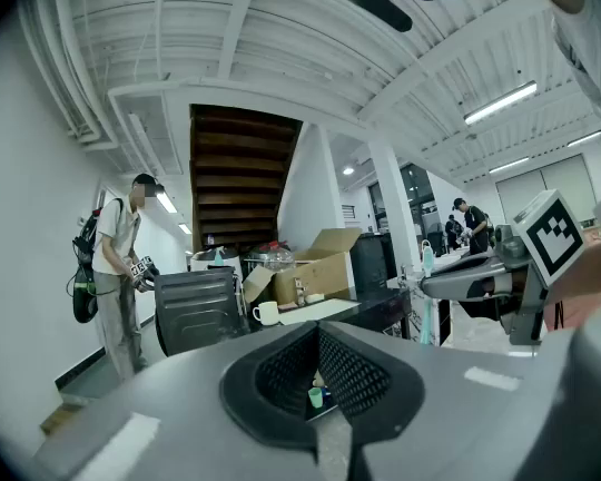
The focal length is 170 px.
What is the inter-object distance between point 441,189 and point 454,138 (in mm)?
3831

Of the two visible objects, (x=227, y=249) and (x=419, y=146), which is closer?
(x=227, y=249)

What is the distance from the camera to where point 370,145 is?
2044 millimetres

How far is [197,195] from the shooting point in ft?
6.486

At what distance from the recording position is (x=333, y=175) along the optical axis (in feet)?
5.399

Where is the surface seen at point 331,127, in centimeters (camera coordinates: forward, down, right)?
(171.8, -132.0, 33.5)

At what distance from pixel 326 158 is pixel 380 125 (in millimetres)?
1183

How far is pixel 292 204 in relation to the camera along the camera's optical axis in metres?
2.417

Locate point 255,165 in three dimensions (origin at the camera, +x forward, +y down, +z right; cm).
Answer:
(198.2, -93.6, -57.2)

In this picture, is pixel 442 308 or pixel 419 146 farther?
pixel 419 146

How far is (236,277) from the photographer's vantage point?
1.092m

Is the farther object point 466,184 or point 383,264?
point 466,184

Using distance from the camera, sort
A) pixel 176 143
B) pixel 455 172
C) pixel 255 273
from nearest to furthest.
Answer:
1. pixel 255 273
2. pixel 176 143
3. pixel 455 172

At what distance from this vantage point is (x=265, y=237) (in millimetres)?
2895

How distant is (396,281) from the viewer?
1.343 meters

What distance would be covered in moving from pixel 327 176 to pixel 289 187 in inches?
37.27

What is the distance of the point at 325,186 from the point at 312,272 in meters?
0.965

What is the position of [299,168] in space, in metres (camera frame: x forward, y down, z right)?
(2.121, -0.949, -0.016)

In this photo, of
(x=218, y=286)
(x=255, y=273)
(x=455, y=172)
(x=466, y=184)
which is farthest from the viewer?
(x=466, y=184)

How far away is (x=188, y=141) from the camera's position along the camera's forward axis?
1572 mm

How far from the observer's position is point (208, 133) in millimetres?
1556

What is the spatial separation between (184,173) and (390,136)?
3.056 m

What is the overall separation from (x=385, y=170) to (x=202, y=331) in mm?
2432
